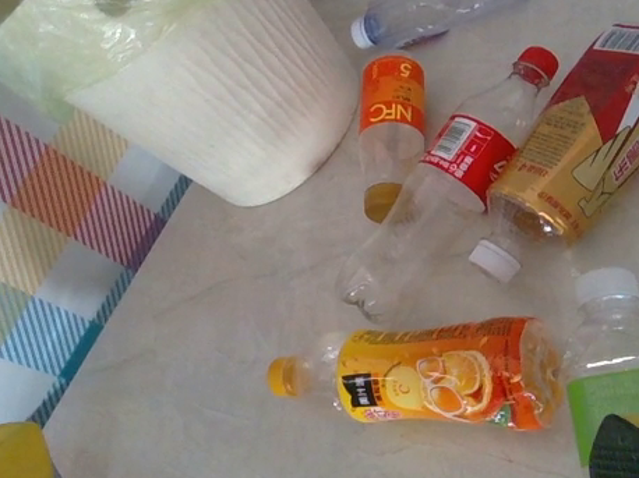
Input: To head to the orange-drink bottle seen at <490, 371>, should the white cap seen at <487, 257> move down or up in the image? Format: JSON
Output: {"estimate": "down"}
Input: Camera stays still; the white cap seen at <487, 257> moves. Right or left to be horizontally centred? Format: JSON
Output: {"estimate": "left"}
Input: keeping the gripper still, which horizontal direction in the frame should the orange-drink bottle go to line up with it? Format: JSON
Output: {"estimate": "left"}
